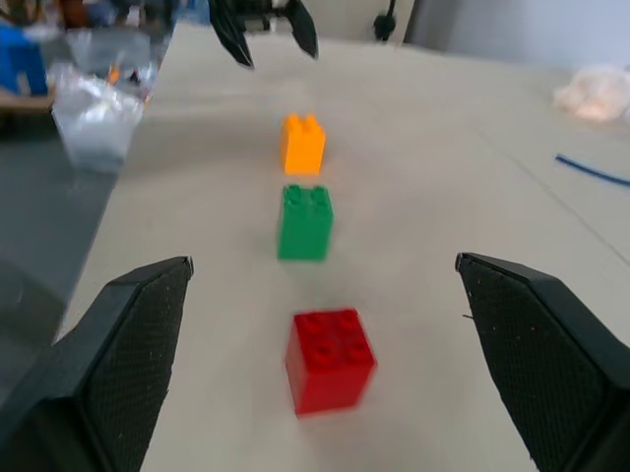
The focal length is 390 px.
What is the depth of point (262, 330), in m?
0.21
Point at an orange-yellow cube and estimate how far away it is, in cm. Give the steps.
Pixel: (302, 144)
Opposite edges: (302, 116), (302, 175)
Size in pixels = 175 - 116 = 59 px
Actual size: about 5.0 cm
Distance from the camera = focal length * actual size / size in pixels = 390 * 5.0 / 59 = 33.1 cm
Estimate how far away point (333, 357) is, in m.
0.16
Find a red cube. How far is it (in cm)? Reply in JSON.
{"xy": [330, 361], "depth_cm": 15.7}
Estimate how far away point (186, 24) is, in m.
0.64
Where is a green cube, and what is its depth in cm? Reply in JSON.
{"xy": [304, 222], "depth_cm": 23.4}
